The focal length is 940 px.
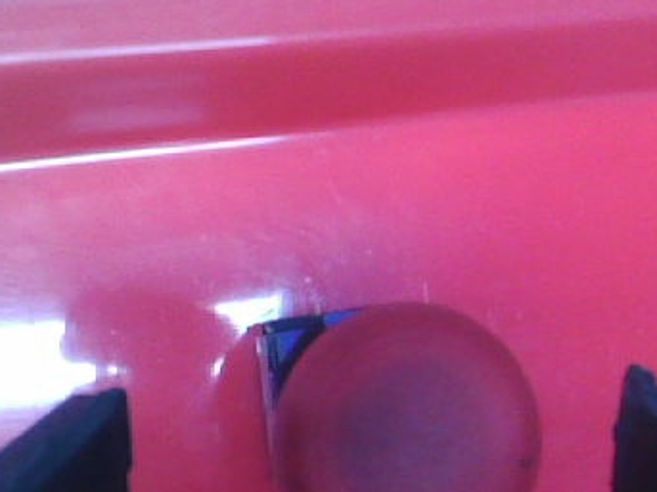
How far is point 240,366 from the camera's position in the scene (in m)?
0.204

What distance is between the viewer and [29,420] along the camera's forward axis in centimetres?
19.6

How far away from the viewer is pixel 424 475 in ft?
0.430

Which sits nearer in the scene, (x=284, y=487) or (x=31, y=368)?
(x=284, y=487)

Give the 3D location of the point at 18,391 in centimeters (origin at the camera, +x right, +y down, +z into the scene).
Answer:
(-6.3, 3.0, 19.6)

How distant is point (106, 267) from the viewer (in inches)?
7.92

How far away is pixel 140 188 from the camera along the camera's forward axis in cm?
20.4

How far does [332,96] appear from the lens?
20.1cm

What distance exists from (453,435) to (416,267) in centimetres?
8.4

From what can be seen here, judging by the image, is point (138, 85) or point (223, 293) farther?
point (223, 293)

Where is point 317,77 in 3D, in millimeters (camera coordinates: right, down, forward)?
(-2, -35, 193)

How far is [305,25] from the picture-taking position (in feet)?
0.600

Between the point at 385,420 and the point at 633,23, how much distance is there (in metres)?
0.113

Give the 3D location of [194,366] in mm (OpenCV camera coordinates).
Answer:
(-28, 26, 202)

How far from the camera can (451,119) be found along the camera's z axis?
0.709ft

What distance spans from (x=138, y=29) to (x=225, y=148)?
1.48 inches

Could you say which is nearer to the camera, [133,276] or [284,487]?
[284,487]

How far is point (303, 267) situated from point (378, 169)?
28 millimetres

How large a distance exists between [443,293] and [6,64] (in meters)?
0.103

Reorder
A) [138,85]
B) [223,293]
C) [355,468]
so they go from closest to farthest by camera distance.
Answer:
[355,468] → [138,85] → [223,293]

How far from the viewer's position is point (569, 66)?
0.208 meters

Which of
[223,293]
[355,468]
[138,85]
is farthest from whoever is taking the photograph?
[223,293]

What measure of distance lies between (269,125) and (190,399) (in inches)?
2.41
